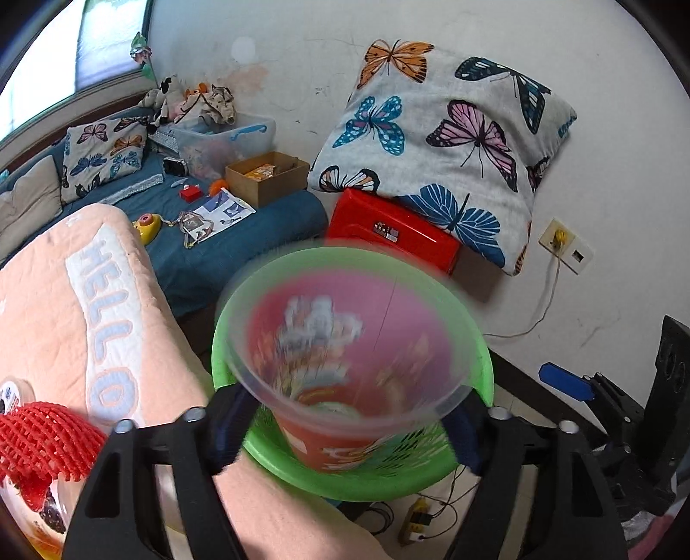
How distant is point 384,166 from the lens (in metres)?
0.516

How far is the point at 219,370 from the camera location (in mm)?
189

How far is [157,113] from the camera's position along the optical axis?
1.052 metres

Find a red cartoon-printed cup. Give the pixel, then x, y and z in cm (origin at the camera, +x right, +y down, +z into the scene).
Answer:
(345, 357), at (0.1, 3.4, 13.9)

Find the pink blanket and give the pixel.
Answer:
(64, 323)

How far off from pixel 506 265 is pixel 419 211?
0.680 feet

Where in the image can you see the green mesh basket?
[474,379]

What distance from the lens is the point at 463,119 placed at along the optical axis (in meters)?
0.407

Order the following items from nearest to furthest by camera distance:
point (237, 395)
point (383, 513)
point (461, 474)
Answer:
point (237, 395), point (383, 513), point (461, 474)

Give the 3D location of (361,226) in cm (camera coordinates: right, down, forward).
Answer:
(3.6, -14.1, 54.8)

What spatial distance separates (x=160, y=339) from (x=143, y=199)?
1.029 m

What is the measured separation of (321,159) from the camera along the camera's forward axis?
24.98 inches

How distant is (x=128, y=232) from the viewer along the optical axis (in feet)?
0.956

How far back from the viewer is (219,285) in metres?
0.681

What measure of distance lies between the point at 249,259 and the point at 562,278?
3.106ft

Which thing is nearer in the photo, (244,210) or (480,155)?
(480,155)

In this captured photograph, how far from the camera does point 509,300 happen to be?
2.443ft

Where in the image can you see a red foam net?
(39, 439)

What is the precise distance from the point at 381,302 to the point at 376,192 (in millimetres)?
453

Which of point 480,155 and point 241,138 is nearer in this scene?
point 480,155

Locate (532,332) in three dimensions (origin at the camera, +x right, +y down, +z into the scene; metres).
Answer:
(0.649, 0.136, 0.739)
